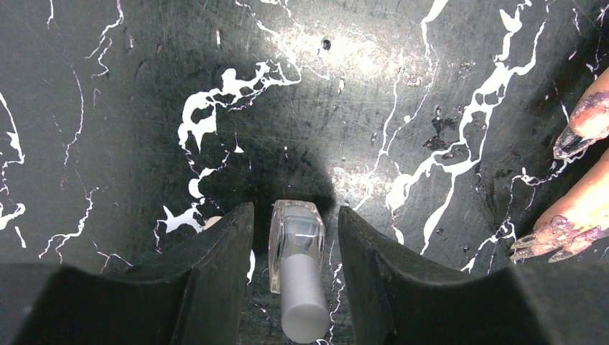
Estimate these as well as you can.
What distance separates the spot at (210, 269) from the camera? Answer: 77 mm
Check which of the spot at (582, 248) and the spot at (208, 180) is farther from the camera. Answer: the spot at (582, 248)
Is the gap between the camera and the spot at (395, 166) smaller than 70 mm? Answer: nope
